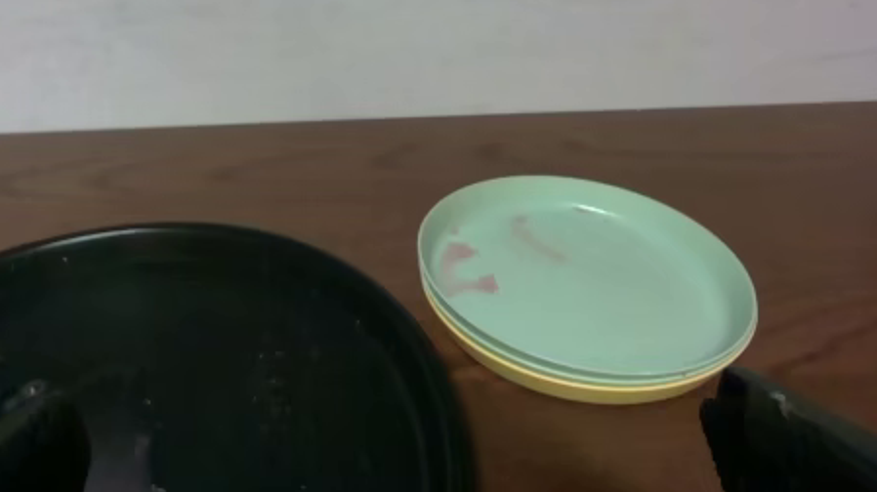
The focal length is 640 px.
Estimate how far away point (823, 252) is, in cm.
41.2
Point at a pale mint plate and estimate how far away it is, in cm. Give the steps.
Position in the image: (590, 287)
Opposite edges: (420, 254), (754, 307)
Size in pixels = √((754 - 420)² + (307 - 254)²) = 338 px
Actual size ≈ 17.9 cm
Depth = focal length · actual size / size in pixels = 640 · 17.9 / 338 = 33.9 cm
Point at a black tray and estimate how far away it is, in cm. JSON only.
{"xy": [243, 368], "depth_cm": 33.4}
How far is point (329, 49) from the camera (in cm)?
58.5
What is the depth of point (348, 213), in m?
0.47
